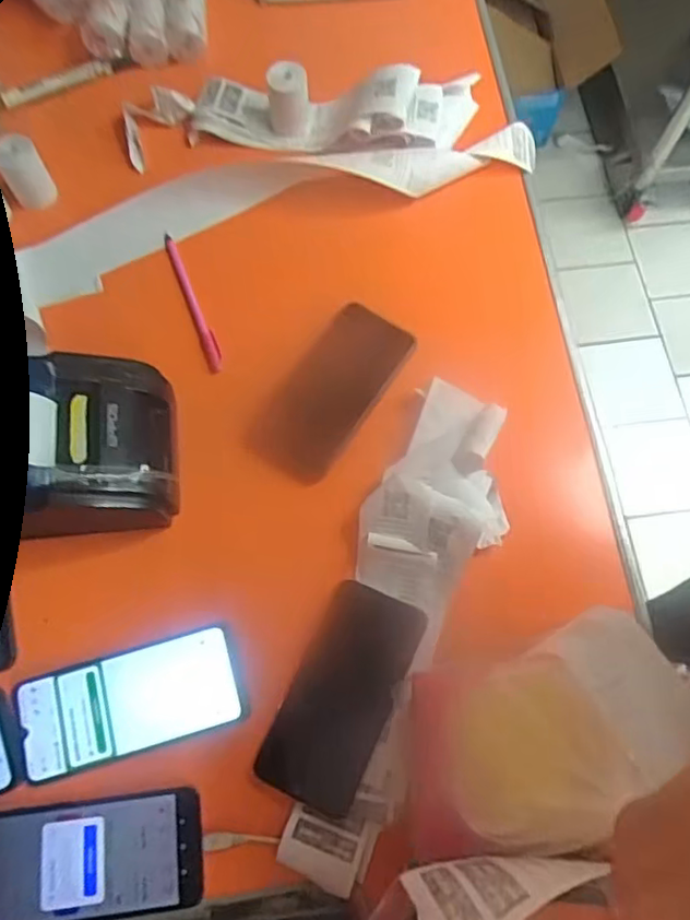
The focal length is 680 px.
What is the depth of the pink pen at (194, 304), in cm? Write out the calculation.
Edge pixels: (169, 235), (219, 372)
Real size across the line of sight ≈ 13.3 cm
Apparent size = √((219 - 169)² + (372 - 235)²) = 146 px
Distance = focal length · real size / apparent size = 680 · 13.3 / 146 = 61.9 cm
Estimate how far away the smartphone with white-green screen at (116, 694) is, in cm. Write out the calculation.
Edge pixels: (21, 735), (239, 671)
Real size across the line of sight ≈ 16.8 cm
Apparent size = √((239 - 21)² + (735 - 671)²) = 227 px
Distance = focal length · real size / apparent size = 680 · 16.8 / 227 = 50.3 cm
